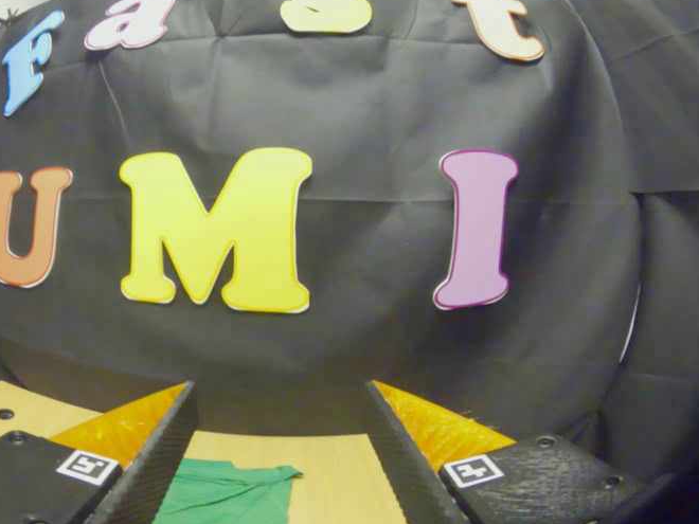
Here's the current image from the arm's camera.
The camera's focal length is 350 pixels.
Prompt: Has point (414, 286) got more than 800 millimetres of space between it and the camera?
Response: No

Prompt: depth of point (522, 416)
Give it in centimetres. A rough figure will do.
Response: Around 63 centimetres.

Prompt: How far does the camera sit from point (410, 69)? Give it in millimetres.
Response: Roughly 544 millimetres from the viewpoint.

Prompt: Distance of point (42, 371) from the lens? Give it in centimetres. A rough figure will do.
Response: Maybe 50 centimetres.

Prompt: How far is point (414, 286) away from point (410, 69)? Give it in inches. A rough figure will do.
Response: Roughly 18 inches in a straight line.

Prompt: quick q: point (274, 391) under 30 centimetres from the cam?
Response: No

